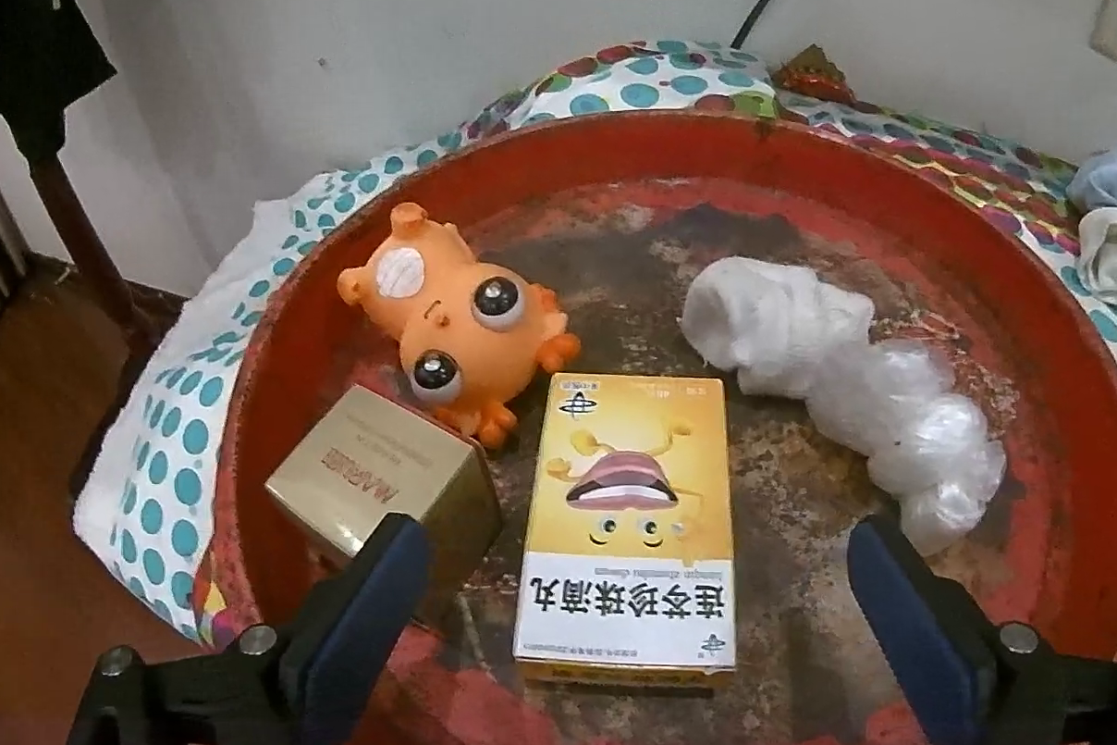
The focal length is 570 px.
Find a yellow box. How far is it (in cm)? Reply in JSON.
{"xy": [627, 564], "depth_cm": 12.8}
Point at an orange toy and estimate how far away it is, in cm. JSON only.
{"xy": [472, 329], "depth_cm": 16.5}
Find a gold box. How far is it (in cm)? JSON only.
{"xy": [374, 459], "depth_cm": 12.8}
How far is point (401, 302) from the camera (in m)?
0.180
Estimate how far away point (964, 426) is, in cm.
14.6
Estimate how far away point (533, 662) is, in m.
0.112
